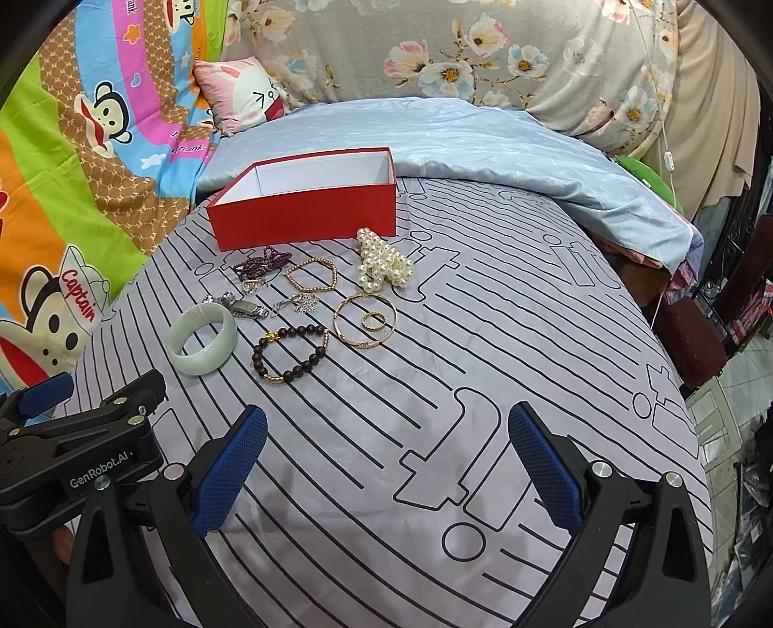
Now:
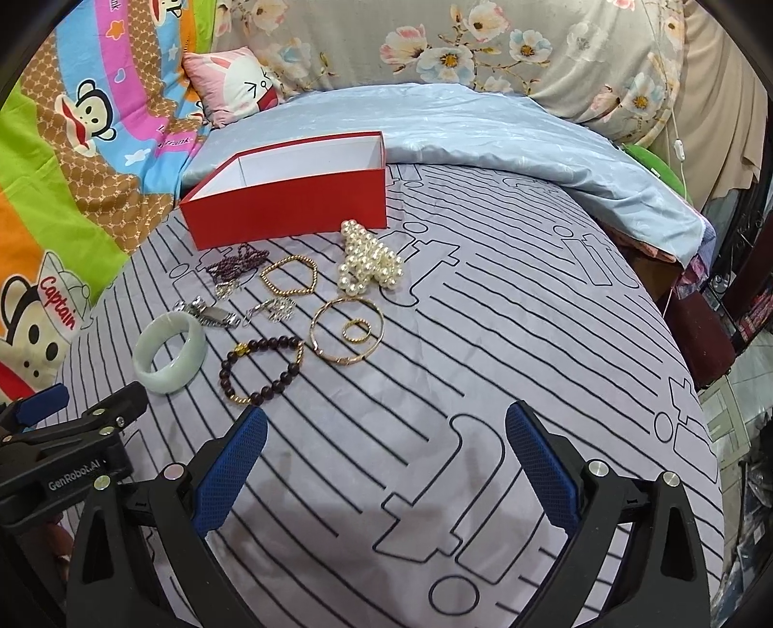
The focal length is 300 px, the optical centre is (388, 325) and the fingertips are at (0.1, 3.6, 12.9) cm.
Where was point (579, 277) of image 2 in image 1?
[564, 278]
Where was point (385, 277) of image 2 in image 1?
[397, 277]
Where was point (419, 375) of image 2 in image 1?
[428, 357]
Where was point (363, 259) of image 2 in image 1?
[378, 261]
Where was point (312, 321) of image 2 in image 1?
[334, 313]
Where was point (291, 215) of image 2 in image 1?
[308, 222]
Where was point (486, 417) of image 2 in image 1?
[485, 391]
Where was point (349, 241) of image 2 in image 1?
[364, 246]
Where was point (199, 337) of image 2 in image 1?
[232, 326]
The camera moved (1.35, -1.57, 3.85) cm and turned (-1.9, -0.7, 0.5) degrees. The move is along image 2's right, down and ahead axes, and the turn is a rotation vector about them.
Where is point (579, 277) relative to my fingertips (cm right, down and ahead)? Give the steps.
Match in image 1: (564, 278)
Lens distortion: too large to triangulate
Depth: about 24.3 cm
Right of the camera: about 18.4 cm
Down from the camera: about -4.6 cm
Offset = (right, down, depth) - fingertips = (18.4, -4.6, 24.3) - (0.1, 3.6, 12.9) = (18.3, -8.2, 11.4) cm
Between the fingers? no
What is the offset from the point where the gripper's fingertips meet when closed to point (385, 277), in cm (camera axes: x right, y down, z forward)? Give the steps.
Match in image 1: (397, 277)
Lens distortion: small
With the camera's turn undone = (397, 277) rotated by (1.9, 0.7, -0.5) degrees = (400, 267)
Parallax in x = 400 - 385 = 15 px
Pixels from centre = 400 - 388 = 12 px
Depth = (focal length * move right - pixels from centre * move ahead) / parallax = (300 * 1.35 - 12 * 3.85) / 15 = (405 - 46.2) / 15 = 358.8 / 15 = 23.9 cm
Right of the camera = (x - centre x) * depth / focal length = (385 - 388) * 23.9 / 300 = -0.2 cm
Down from the camera = (y - centre y) * depth / focal length = (277 - 325) * 23.9 / 300 = -3.8 cm
Offset = (right, down, depth) - fingertips = (-0.2, -3.8, 23.9) - (0.1, 3.6, 12.9) = (-0.3, -7.4, 11.0) cm
Between the fingers? no
